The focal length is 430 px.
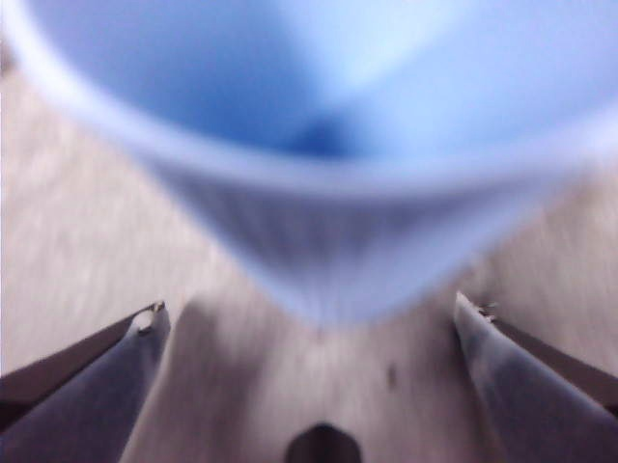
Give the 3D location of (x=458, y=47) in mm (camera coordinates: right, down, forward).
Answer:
(32, -41, 98)

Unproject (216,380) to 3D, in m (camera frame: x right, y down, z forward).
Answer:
(-0.019, 0.029, 0.085)

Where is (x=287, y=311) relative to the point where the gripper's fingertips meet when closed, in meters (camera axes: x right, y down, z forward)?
(-0.009, 0.000, 0.005)

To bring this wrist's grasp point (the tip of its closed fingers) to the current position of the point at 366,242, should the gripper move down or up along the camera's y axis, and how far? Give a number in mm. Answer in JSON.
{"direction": "up", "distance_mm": 24}

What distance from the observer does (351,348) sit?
0.13 metres

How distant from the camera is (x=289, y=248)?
81 mm

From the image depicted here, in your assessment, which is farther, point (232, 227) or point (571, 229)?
point (571, 229)

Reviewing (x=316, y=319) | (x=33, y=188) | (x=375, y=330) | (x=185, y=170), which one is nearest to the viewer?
(x=185, y=170)

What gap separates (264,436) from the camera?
0.404 ft

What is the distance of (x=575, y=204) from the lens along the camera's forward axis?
154 mm

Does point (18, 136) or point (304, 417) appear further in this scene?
point (18, 136)

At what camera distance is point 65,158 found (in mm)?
168

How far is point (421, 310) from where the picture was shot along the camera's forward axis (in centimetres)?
13.8

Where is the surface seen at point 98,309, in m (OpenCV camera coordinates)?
(-0.071, 0.026, 0.142)

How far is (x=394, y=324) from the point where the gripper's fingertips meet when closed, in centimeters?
2.5

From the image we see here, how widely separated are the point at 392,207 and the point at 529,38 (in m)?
0.05

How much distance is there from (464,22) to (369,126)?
0.132 feet

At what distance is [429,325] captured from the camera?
0.14 meters

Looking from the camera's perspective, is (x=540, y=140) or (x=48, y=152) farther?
(x=48, y=152)

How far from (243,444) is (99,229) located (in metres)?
0.10

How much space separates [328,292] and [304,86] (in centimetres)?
6.0

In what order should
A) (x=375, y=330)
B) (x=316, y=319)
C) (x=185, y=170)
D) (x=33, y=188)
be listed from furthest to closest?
1. (x=33, y=188)
2. (x=316, y=319)
3. (x=375, y=330)
4. (x=185, y=170)

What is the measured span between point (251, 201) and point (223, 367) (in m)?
0.04

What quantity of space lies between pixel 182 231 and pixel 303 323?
54 millimetres

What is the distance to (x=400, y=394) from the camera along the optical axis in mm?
86

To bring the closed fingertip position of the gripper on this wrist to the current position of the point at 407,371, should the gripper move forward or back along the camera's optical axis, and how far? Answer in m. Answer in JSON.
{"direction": "back", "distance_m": 0.043}

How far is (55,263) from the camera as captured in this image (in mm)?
149
